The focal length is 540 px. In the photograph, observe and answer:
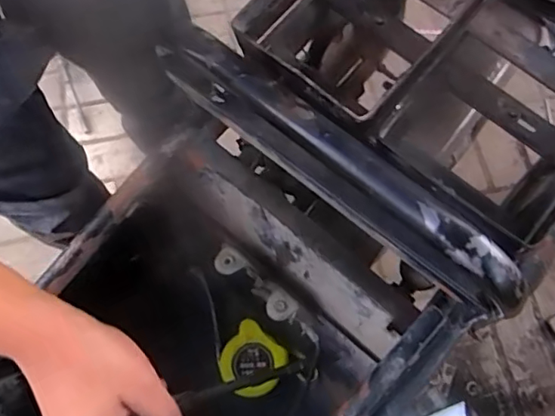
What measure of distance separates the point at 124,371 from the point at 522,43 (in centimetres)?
41.5

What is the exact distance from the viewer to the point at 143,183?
17.80 inches

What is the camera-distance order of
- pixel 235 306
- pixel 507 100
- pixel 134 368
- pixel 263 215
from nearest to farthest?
pixel 134 368, pixel 263 215, pixel 507 100, pixel 235 306

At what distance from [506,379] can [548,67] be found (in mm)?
737

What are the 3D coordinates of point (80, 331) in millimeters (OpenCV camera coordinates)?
(-123, 78, 360)

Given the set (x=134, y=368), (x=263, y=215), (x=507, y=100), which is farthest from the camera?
(x=507, y=100)

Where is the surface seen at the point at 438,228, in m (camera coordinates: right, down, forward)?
(0.096, 0.012, 0.310)

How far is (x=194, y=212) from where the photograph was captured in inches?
26.06

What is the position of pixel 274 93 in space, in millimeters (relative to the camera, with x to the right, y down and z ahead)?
(-1, -74, 342)

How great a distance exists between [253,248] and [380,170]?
0.664 ft

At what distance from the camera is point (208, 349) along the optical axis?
2.079 feet

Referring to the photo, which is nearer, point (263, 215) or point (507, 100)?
point (263, 215)

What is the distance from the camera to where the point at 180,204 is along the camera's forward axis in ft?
2.188

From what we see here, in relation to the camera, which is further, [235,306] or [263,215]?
[235,306]

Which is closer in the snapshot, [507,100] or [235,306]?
[507,100]

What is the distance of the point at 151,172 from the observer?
17.87 inches

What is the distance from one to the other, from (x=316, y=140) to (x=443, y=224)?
0.307 feet

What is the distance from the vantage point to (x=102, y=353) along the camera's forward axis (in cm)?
36.1

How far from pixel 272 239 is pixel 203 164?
0.085m

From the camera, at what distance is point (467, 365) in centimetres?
100.8

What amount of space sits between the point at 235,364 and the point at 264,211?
0.754 ft

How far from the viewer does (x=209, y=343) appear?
636mm

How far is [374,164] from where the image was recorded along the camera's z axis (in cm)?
32.7
